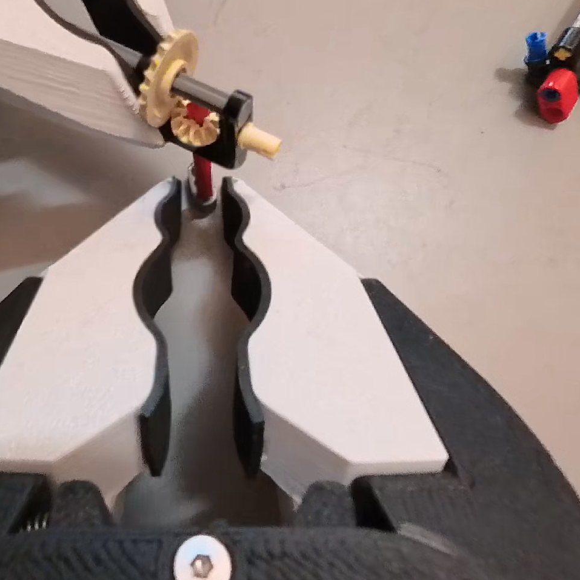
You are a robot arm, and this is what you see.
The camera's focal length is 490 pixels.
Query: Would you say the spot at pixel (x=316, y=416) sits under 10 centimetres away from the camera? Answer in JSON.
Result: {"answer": true}
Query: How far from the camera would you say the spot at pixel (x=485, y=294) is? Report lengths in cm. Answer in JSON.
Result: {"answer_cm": 15.8}
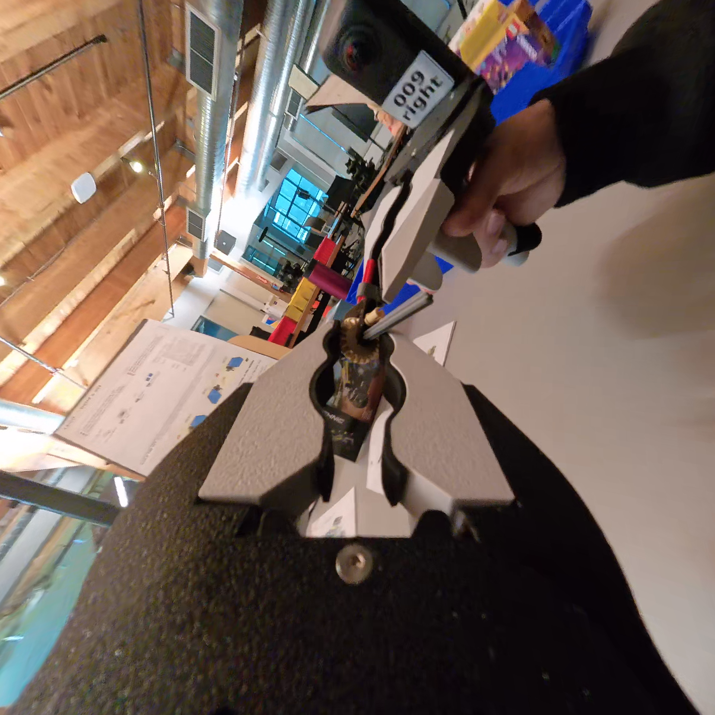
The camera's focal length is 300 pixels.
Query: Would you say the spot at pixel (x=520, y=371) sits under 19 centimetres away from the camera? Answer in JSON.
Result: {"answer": false}
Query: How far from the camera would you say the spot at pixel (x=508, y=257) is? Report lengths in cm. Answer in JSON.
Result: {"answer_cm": 23.1}
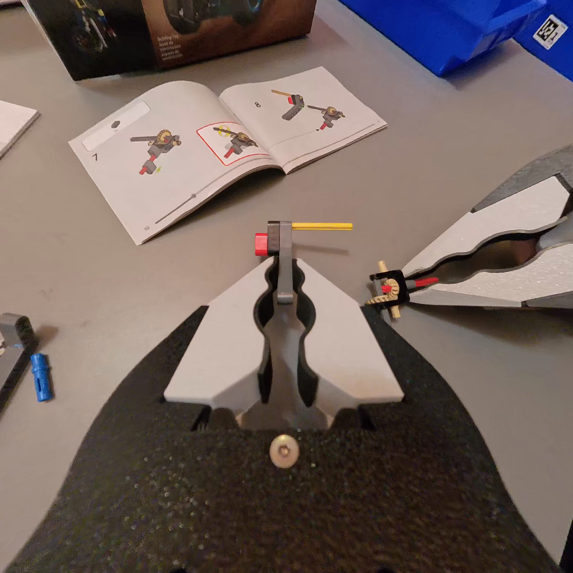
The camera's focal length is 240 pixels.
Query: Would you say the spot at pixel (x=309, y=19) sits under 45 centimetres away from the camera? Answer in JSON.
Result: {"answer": true}
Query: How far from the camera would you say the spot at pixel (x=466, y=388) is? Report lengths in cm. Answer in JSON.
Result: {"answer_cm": 16.4}
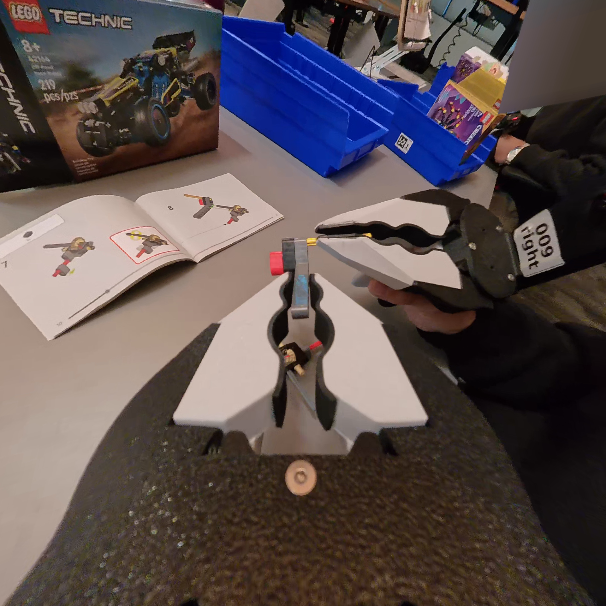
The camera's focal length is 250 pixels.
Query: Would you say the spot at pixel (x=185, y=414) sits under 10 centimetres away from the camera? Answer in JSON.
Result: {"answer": true}
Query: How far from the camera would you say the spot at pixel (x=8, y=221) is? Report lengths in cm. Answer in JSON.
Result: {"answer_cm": 22.4}
